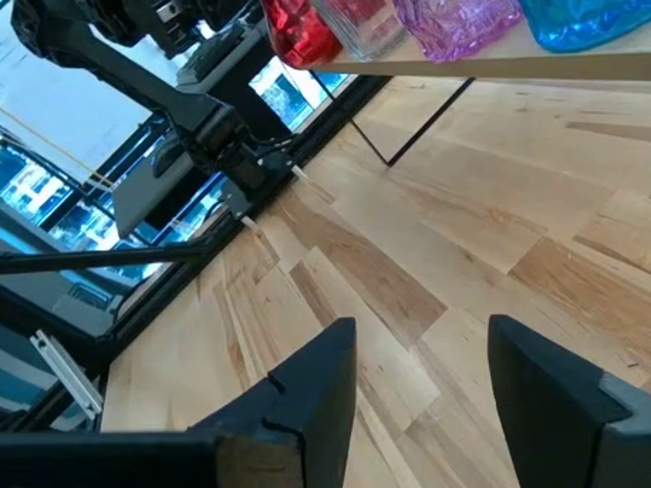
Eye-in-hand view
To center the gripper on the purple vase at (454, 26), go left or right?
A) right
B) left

A) right

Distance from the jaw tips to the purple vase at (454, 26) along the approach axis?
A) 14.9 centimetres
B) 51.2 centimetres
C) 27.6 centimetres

A) 14.9 centimetres

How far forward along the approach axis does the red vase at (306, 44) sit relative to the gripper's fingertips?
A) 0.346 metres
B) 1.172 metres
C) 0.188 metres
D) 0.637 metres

A) 0.346 metres

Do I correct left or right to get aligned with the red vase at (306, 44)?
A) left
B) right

A) left

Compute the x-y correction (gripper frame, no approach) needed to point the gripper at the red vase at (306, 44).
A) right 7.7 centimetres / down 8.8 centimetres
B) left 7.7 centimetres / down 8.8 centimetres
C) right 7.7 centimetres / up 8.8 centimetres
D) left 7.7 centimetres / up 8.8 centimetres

D) left 7.7 centimetres / up 8.8 centimetres

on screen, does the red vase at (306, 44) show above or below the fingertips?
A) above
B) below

A) above

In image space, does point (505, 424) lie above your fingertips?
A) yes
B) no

B) no

